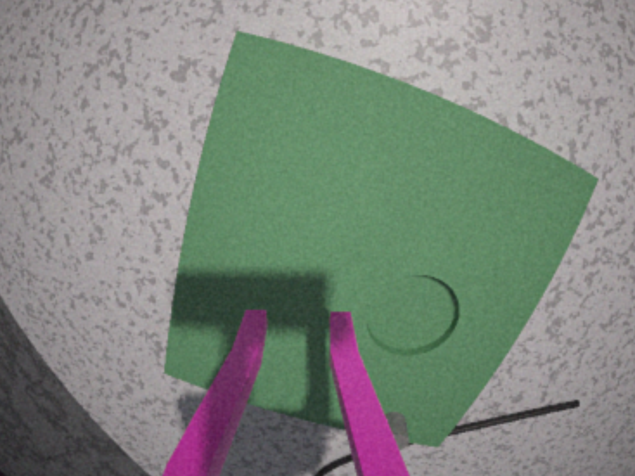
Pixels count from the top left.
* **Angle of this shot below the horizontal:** 70°
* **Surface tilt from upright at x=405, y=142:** 90°
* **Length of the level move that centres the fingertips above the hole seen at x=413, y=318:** 6cm
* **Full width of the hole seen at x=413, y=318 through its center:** 5cm
